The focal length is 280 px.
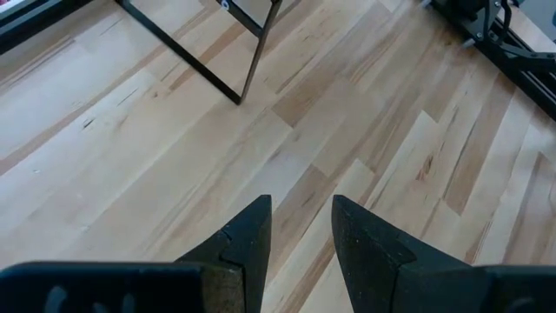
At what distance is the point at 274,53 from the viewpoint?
38.1cm

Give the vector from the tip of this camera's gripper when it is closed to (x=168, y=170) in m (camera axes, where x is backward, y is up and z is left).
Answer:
(-0.193, 0.006, 0.130)

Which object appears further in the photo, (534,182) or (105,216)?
(534,182)

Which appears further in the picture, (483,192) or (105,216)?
(483,192)

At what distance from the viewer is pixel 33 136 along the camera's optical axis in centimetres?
27.3

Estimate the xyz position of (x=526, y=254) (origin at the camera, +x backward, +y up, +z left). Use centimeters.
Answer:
(-42.5, -14.6, -37.7)

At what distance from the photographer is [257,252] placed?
72mm

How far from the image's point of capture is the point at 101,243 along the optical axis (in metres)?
0.268

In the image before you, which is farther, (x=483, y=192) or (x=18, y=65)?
(x=483, y=192)

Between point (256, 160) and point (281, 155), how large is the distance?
0.033 m

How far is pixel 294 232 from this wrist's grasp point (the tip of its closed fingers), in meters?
0.227

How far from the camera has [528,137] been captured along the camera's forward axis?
0.498 meters

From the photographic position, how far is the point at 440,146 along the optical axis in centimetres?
42.8

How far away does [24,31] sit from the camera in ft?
0.947

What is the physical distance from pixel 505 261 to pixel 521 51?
0.367m

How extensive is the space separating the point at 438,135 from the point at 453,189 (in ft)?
0.277

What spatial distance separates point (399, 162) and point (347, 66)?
158mm

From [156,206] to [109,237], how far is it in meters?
0.051

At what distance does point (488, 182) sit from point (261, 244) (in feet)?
1.620

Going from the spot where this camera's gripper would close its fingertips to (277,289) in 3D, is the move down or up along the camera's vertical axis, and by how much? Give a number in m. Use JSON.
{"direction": "down", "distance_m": 0.122}

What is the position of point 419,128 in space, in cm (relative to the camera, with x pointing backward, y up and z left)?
(-42.5, 4.6, -21.1)

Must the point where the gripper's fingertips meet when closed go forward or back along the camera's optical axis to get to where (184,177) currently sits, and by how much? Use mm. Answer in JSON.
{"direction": "forward", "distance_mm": 196}

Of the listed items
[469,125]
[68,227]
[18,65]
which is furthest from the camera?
[469,125]

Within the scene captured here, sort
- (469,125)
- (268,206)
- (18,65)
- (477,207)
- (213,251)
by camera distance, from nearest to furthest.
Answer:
1. (213,251)
2. (268,206)
3. (18,65)
4. (477,207)
5. (469,125)

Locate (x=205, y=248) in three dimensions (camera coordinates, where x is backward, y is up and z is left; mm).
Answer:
(-65, -21, 17)

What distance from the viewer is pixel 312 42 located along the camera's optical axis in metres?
0.406

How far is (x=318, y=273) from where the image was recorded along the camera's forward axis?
0.323 meters
